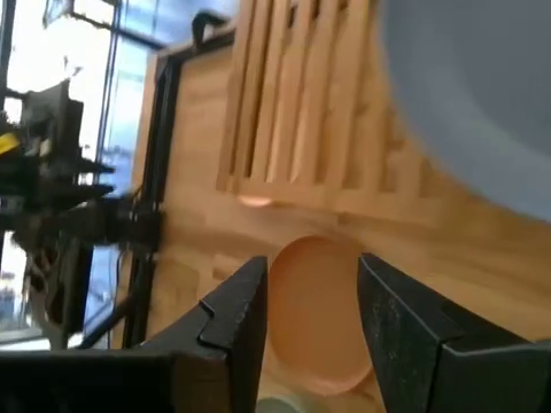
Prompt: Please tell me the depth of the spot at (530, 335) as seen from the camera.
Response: 30.2 cm

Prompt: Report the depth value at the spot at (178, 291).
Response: 72.2 cm

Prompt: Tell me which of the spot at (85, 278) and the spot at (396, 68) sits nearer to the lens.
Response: the spot at (396, 68)

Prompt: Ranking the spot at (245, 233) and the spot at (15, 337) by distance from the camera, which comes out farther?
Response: the spot at (15, 337)

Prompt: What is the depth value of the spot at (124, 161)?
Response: 324.6 cm

